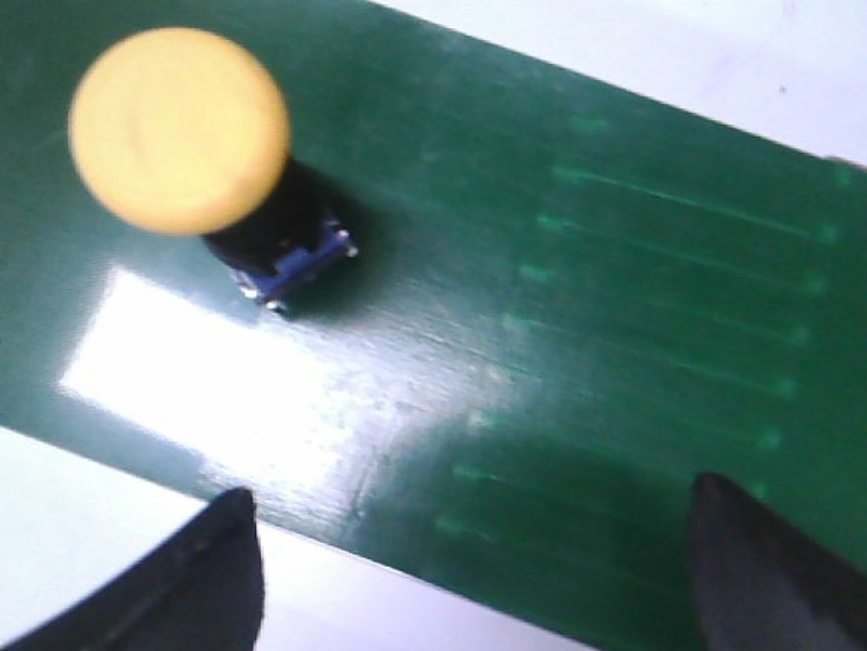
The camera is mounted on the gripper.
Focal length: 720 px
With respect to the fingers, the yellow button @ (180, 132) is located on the left.
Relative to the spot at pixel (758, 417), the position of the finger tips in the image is lower.
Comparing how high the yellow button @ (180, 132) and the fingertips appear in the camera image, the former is higher.
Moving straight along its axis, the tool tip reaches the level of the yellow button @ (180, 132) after 0.032 m.
